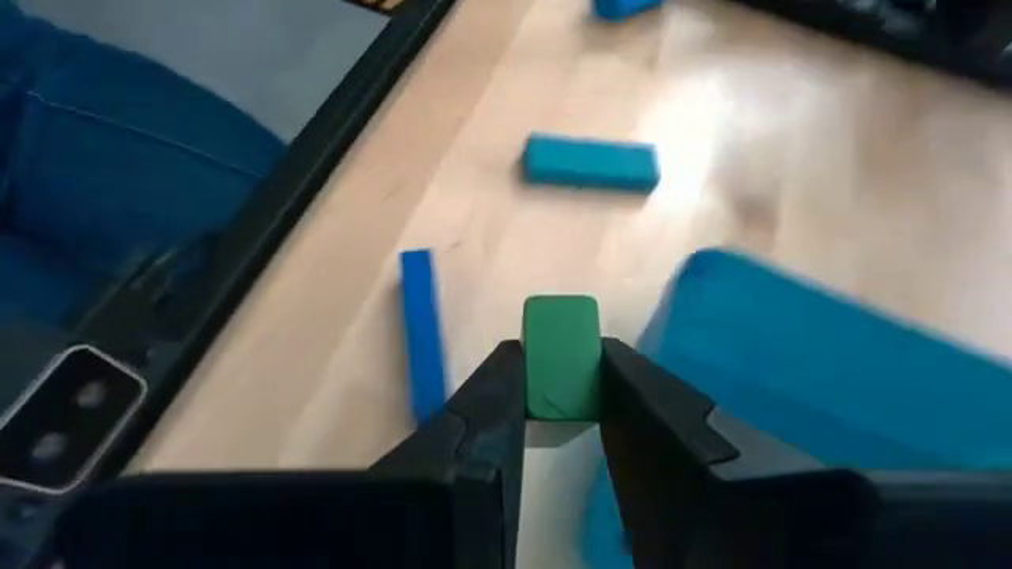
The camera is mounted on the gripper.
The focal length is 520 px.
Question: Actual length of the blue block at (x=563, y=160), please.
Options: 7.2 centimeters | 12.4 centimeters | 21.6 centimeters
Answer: 7.2 centimeters

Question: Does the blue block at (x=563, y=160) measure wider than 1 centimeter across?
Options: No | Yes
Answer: Yes

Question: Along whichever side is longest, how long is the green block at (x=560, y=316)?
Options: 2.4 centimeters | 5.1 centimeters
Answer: 2.4 centimeters

